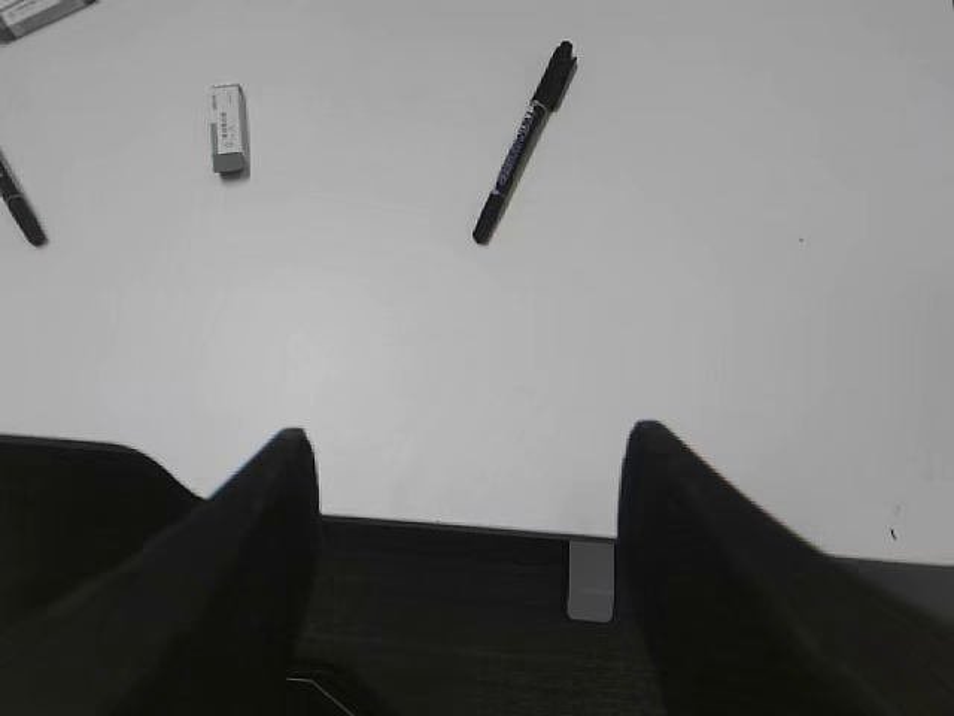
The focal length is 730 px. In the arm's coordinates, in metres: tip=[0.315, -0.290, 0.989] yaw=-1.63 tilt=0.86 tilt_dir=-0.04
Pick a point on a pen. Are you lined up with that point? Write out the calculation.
Pen: at (522, 142)
Spot straight below the gripper: (482, 649)
Offset right in the picture: about 0.027 m
Offset up in the picture: about 0.223 m
Picture right, in the arm's axes = (cos(yaw), sin(yaw)) = (cos(-1.63), sin(-1.63)) = (-0.059, -0.998)
Picture up, in the arm's axes = (-sin(yaw), cos(yaw)) = (0.998, -0.059)
Move = offset right * picture right + offset up * picture up = 0.027 * (-0.059, -0.998) + 0.223 * (0.998, -0.059) = (0.221, -0.040) m
Target = tip + move = (0.315, -0.290) + (0.221, -0.040) = (0.536, -0.330) m
Length of the move = sqrt(0.221^2 + (-0.040)^2) = 0.225 m
Lined up (within 0.02 m)? 0.225 >= 0.02, so no
